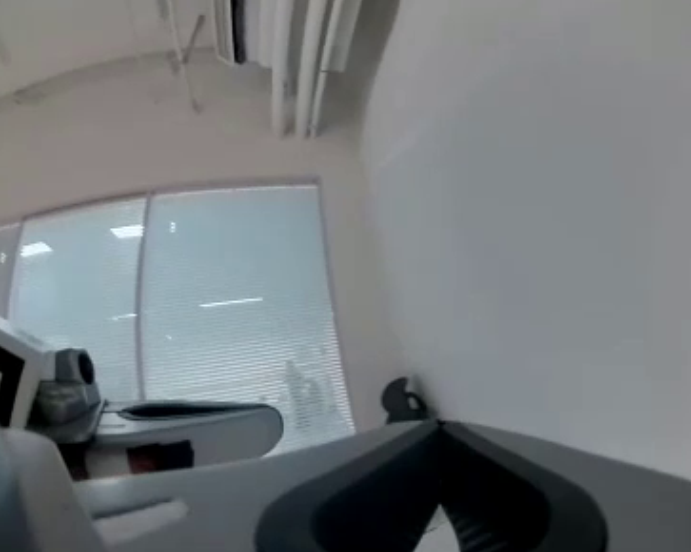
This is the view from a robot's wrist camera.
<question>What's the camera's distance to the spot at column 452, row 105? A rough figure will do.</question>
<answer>The range from the camera to the spot at column 452, row 105 is 0.72 m.</answer>
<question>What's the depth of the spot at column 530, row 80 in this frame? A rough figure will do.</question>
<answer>The camera is separated from the spot at column 530, row 80 by 0.42 m.</answer>
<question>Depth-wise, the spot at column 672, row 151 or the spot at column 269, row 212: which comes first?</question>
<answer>Depth-wise, of the spot at column 672, row 151 and the spot at column 269, row 212, the nearer is the spot at column 672, row 151.</answer>
